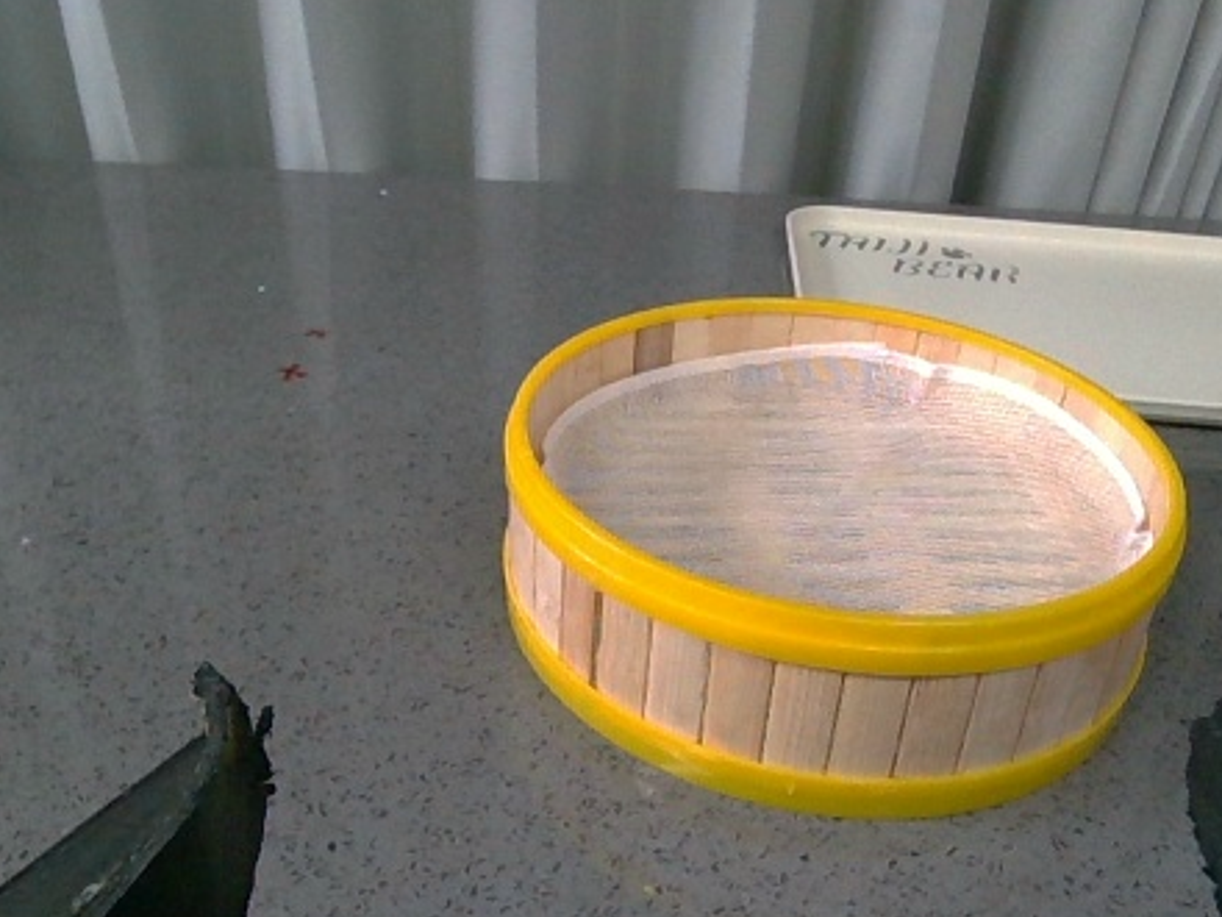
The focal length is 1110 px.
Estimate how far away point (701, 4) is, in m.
0.742
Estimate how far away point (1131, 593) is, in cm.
29.9
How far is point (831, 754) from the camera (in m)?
0.295
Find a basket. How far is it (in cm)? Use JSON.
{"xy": [845, 632], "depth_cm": 27.3}
